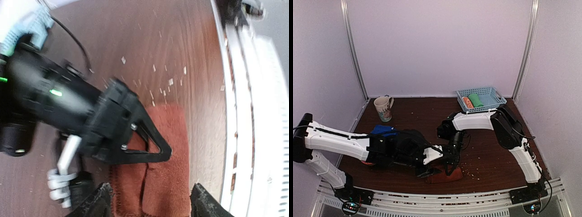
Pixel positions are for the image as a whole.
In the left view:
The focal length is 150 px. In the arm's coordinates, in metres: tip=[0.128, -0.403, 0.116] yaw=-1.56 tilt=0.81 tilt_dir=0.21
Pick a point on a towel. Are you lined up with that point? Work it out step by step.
Towel: at (164, 181)
Spot straight below the gripper: (165, 180)
Gap right in the picture ≈ -0.001 m
Gap up in the picture ≈ 0.000 m
Picture right, in the arm's axes = (cos(yaw), sin(yaw)) = (cos(-1.56), sin(-1.56)) = (0.011, -1.000)
Picture up, in the arm's axes = (-sin(yaw), cos(yaw)) = (1.000, 0.011)
Move = gap right × picture right + gap up × picture up = -0.001 × (0.011, -1.000) + 0.000 × (1.000, 0.011) = (0.000, 0.001) m
New position = tip + move = (0.128, -0.403) + (0.000, 0.001) = (0.128, -0.402) m
Distance to move = √(0.000² + 0.001²) = 0.001 m
Lined up (within 0.02 m)? 0.001 < 0.02, so yes
